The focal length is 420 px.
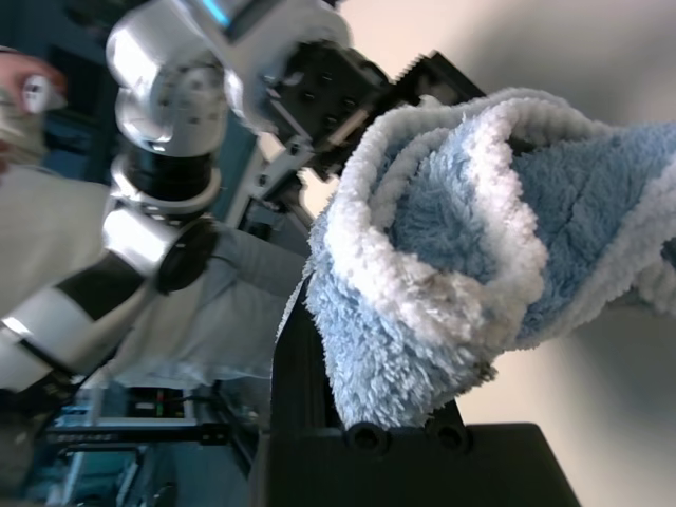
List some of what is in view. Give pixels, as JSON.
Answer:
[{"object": "person", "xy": [62, 271]}]

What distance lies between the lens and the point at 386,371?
0.074m

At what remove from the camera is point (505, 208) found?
0.244ft

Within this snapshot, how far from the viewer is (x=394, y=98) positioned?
0.189 meters

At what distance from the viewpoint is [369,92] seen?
0.185m
